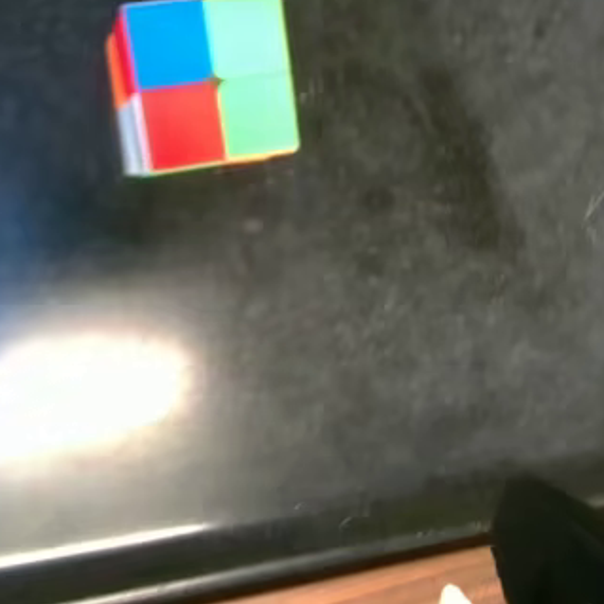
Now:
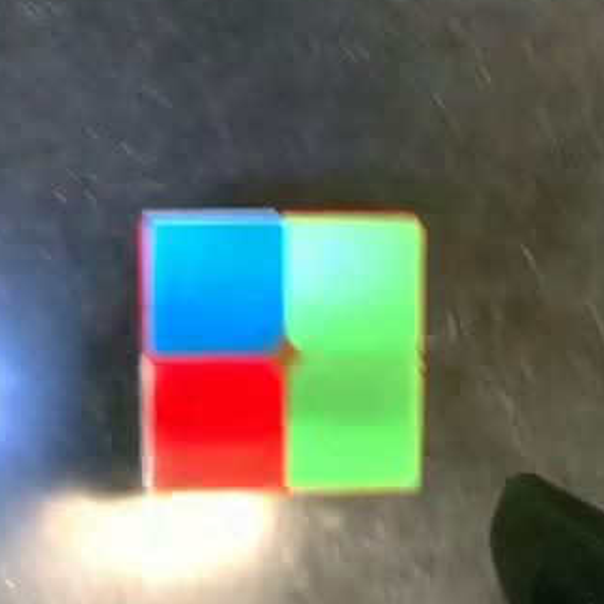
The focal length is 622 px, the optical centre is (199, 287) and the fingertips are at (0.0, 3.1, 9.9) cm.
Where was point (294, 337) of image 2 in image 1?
[217, 72]
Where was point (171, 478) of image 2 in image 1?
[159, 160]
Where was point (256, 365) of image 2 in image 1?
[198, 85]
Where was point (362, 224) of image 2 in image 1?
out of view
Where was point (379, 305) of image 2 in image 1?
[262, 45]
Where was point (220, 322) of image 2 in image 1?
[174, 64]
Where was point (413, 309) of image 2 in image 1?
[282, 45]
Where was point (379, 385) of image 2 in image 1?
[269, 90]
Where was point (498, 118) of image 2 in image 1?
out of view
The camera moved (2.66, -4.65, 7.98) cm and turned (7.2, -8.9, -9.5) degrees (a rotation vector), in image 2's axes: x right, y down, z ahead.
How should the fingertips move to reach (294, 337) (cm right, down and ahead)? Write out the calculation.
Same point in image 1: (217, 72)
Lens distortion: small
Without the rotation = (217, 72) rotated by (-7.2, 8.9, 9.5) degrees = (341, 166)
Shift in y = 166 - 337 = -171 px
Pixels from centre = 166 - 287 = -121 px
Depth = (focal length · move down - pixels from centre · move ahead) / shift = (622 · (-4.65) - (-121) · 7.98) / (-171) = (-2892.3 - (-965.58)) / (-171) = -1926.72 / (-171) = 11.3 cm
Right of the camera = (x - centre x) · depth / focal length = (294 - 199) · 11.3 / 622 = 1.7 cm
Down from the camera = (y - centre y) · depth / focal length = (337 - 287) · 11.3 / 622 = 0.9 cm
From the fingertips = (right, down, depth) - fingertips = (1.7, 0.9, 11.3) - (0.0, 3.1, 9.9) = (1.7, -2.2, 1.4) cm
Between the fingers? no
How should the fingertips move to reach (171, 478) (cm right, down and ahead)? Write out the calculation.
Same point in image 1: (159, 160)
Lens distortion: small
Without the rotation = (159, 160) rotated by (-7.2, 8.9, 9.5) degrees = (270, 242)
Shift in y = 242 - 478 = -236 px
Pixels from centre = 242 - 287 = -45 px
Depth = (focal length · move down - pixels from centre · move ahead) / shift = (622 · (-4.65) - (-45) · 7.98) / (-236) = (-2892.3 - (-359.1)) / (-236) = -2533.2 / (-236) = 10.7 cm
Right of the camera = (x - centre x) · depth / focal length = (171 - 199) · 10.7 / 622 = -0.5 cm
Down from the camera = (y - centre y) · depth / focal length = (478 - 287) · 10.7 / 622 = 3.3 cm
From the fingertips = (right, down, depth) - fingertips = (-0.5, 3.3, 10.7) - (0.0, 3.1, 9.9) = (-0.5, 0.2, 0.8) cm
Between the fingers? maybe
